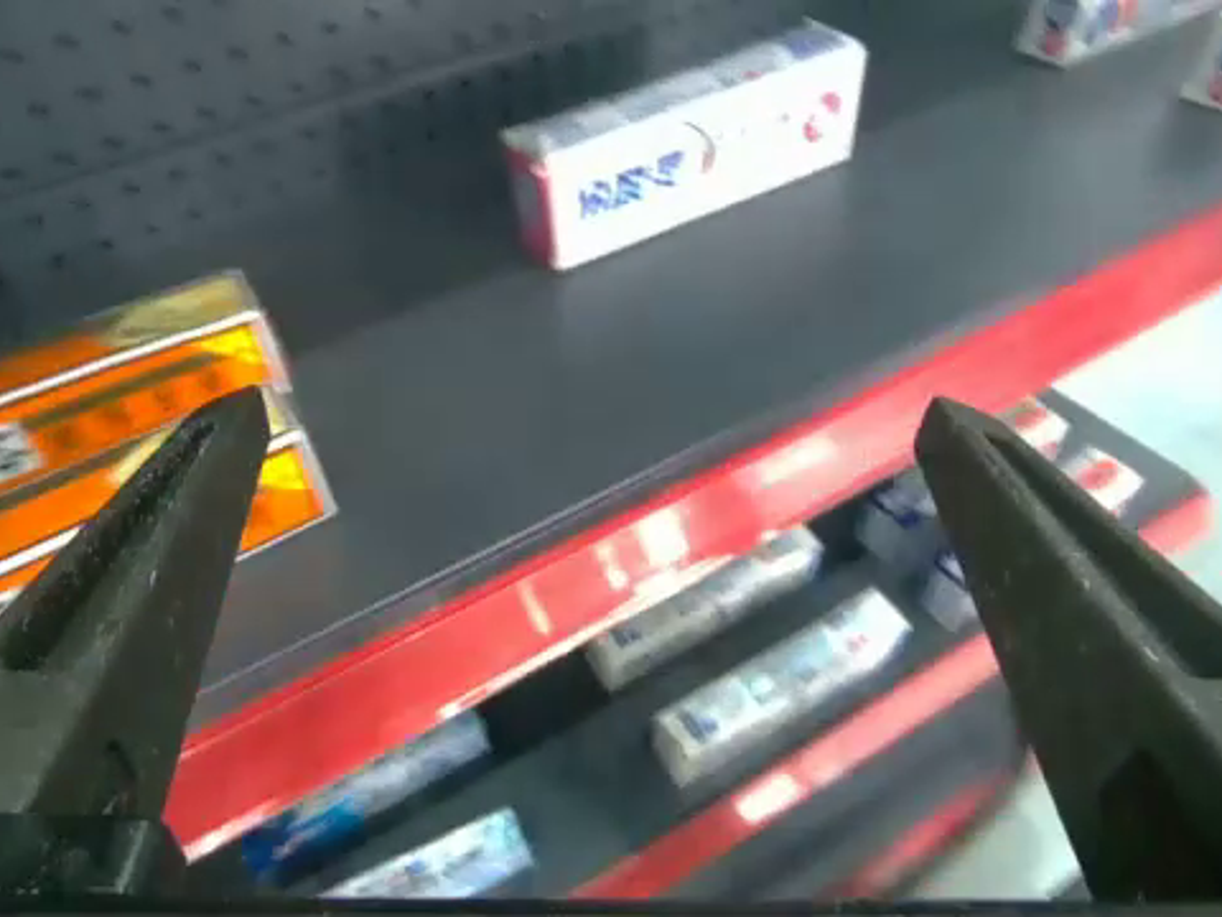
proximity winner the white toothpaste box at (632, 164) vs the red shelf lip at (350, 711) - The red shelf lip.
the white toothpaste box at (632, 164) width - 6.9 cm.
